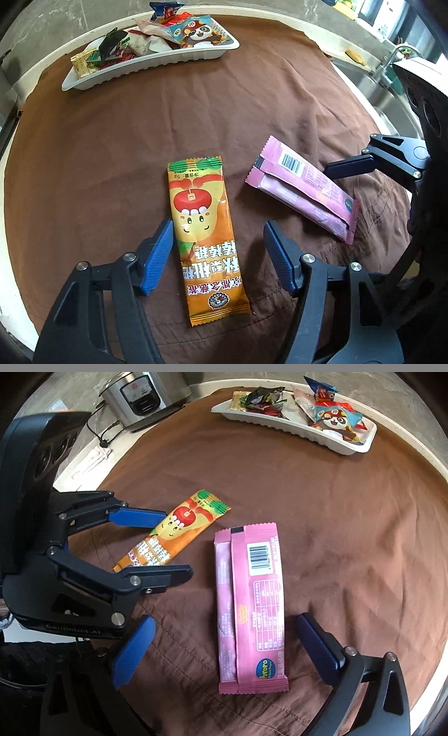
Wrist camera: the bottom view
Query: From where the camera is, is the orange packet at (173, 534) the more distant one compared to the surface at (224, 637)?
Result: Yes.
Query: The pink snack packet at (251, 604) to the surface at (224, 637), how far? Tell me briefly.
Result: ~1.1 inches
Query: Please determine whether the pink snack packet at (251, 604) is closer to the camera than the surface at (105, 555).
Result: Yes.
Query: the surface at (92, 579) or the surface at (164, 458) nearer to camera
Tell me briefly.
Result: The surface at (92, 579), I think.
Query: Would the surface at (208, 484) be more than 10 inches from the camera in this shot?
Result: No.
